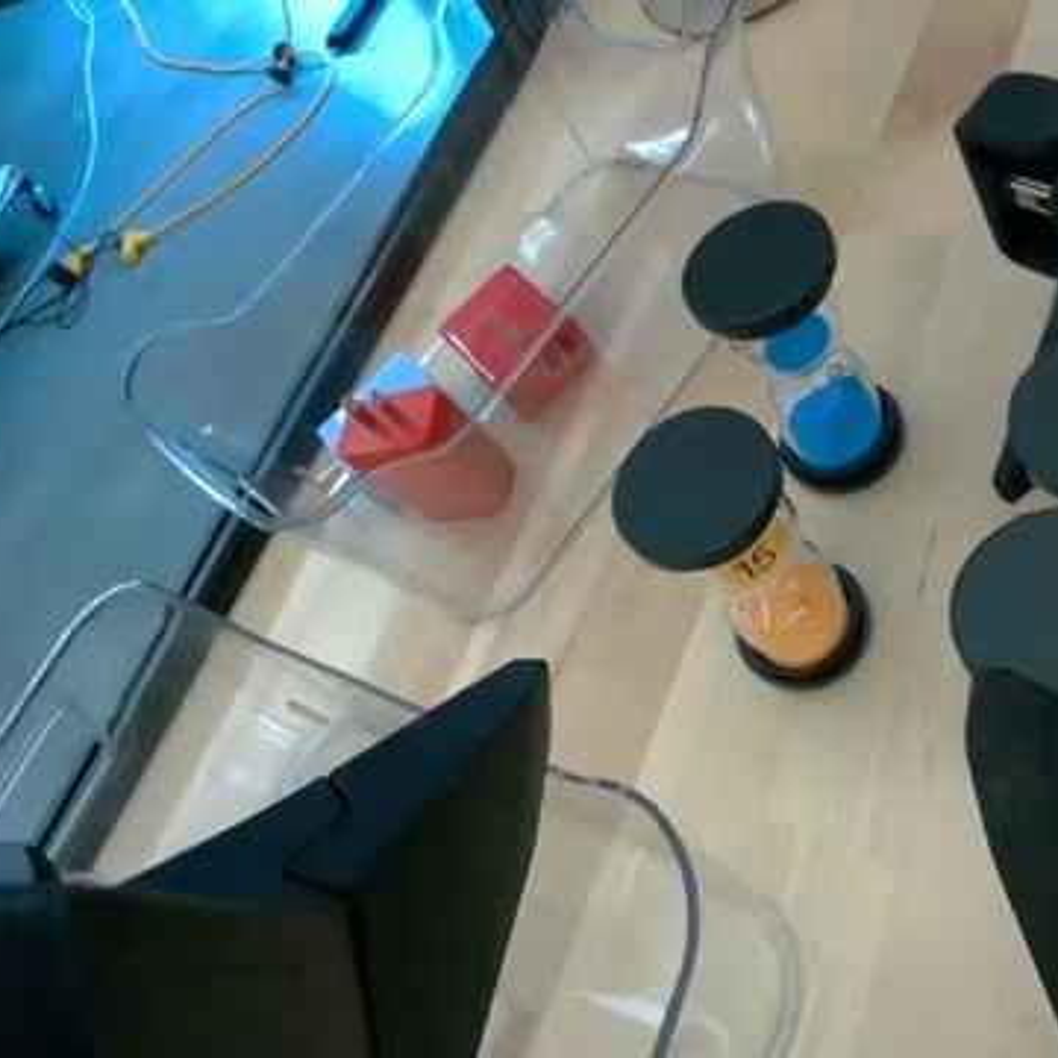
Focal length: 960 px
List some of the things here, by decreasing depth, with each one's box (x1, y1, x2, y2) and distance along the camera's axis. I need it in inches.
yellow extension cord: [65, 0, 335, 276]; 102.1 in
red plastic block: [441, 264, 597, 420]; 16.6 in
red plastic block: [338, 388, 514, 520]; 14.6 in
clear plastic bin: [126, 0, 776, 620]; 13.1 in
orange sand timer: [611, 409, 870, 688]; 9.7 in

